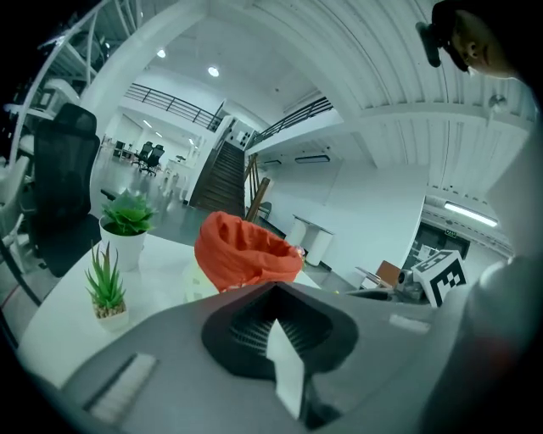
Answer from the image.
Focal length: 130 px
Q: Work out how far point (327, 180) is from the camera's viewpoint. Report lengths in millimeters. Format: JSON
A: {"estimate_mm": 2879}
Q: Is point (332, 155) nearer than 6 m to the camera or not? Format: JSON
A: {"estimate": true}
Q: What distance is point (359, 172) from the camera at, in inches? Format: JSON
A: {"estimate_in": 91.4}
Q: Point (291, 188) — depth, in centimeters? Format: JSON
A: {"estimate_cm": 372.1}
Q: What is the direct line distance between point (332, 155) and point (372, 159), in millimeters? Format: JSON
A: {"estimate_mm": 1034}
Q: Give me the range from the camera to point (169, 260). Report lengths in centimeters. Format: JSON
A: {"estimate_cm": 28.0}
